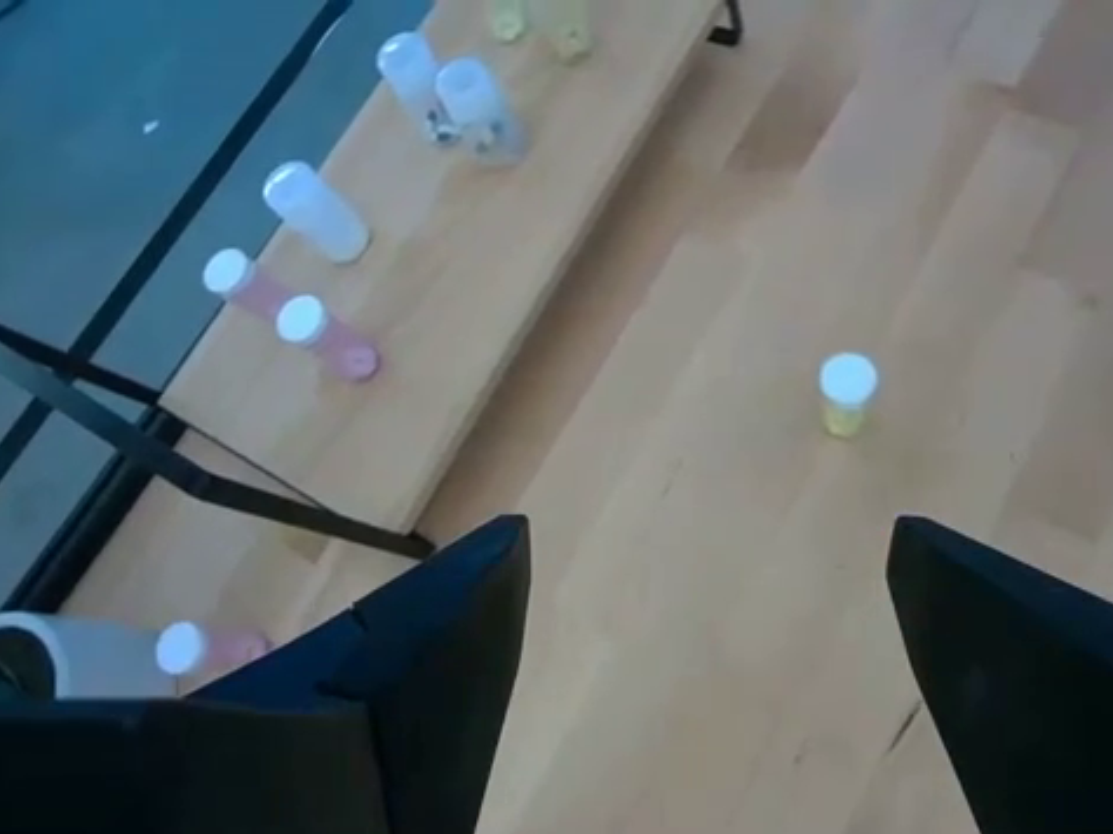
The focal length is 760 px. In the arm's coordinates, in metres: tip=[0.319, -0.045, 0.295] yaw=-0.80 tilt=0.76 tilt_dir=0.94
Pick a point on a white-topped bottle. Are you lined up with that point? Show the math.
White-topped bottle: at (311, 207)
Going straight down, the gripper lands at: (754, 695)
Gap right in the image ≈ -0.234 m
Gap up in the image ≈ 0.262 m
Image right, in the arm's axes = (cos(yaw), sin(yaw)) = (cos(-0.80), sin(-0.80)) = (0.697, -0.717)
Image up, in the arm's axes = (-sin(yaw), cos(yaw)) = (0.717, 0.697)
Move = gap right × image right + gap up × image up = -0.234 × (0.697, -0.717) + 0.262 × (0.717, 0.697) = (0.025, 0.350) m
Target = tip + move = (0.319, -0.045) + (0.025, 0.350) = (0.344, 0.305) m
Length of the move = √(0.025² + 0.350²) = 0.351 m
Lined up (within 0.02 m)? 0.351 ≥ 0.02, so no
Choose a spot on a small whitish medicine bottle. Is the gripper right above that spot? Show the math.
Small whitish medicine bottle: at (848, 374)
Going straight down, the gripper lands at: (754, 695)
Gap right in the image ≈ 0.054 m
Gap up in the image ≈ 0.142 m
Image right, in the arm's axes = (cos(yaw), sin(yaw)) = (cos(-0.80), sin(-0.80)) = (0.697, -0.717)
Image up, in the arm's axes = (-sin(yaw), cos(yaw)) = (0.717, 0.697)
Move = gap right × image right + gap up × image up = 0.054 × (0.697, -0.717) + 0.142 × (0.717, 0.697) = (0.139, 0.060) m
Target = tip + move = (0.319, -0.045) + (0.139, 0.060) = (0.458, 0.015) m
Length of the move = √(0.139² + 0.060²) = 0.151 m
Lined up (within 0.02 m)? 0.151 ≥ 0.02, so no
